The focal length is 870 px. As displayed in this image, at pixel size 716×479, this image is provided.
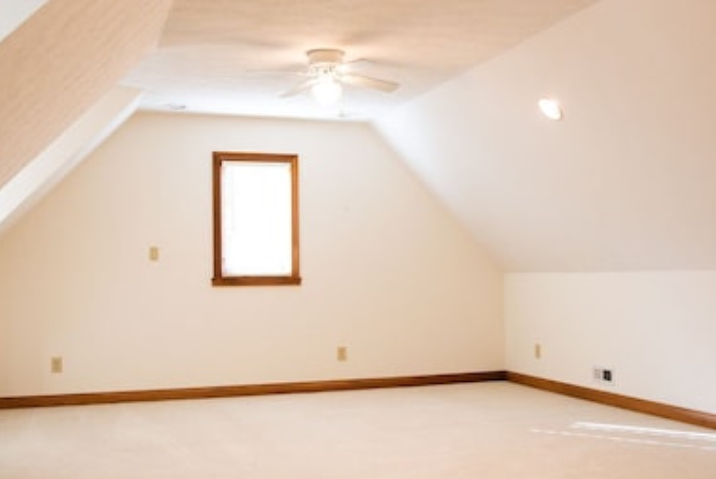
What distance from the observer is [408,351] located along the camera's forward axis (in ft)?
25.5

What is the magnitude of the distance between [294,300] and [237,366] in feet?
2.43

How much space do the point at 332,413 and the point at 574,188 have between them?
234 centimetres

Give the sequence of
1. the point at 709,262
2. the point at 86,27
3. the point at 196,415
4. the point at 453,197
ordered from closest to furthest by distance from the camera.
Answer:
1. the point at 86,27
2. the point at 709,262
3. the point at 196,415
4. the point at 453,197

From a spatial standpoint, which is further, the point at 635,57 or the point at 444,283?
the point at 444,283

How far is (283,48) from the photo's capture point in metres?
5.14

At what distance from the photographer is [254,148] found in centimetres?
748

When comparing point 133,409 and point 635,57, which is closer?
point 635,57

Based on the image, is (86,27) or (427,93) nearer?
(86,27)

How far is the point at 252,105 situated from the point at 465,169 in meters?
1.75

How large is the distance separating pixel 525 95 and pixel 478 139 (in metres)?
0.96

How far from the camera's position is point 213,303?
729 centimetres

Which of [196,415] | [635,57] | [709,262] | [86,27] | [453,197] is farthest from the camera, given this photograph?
[453,197]

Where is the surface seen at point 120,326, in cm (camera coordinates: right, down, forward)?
(-191, 70, 705)

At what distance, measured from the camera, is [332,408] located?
21.4ft

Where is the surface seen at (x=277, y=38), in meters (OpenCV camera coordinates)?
(-0.45, -1.13, 4.94)

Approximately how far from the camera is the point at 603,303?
654cm

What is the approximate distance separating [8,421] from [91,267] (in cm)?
139

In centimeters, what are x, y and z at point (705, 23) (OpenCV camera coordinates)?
(157, -98, 390)

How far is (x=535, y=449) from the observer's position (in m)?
4.81

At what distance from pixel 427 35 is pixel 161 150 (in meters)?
3.09

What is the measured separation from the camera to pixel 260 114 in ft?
24.0

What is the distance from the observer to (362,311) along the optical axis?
7696 mm
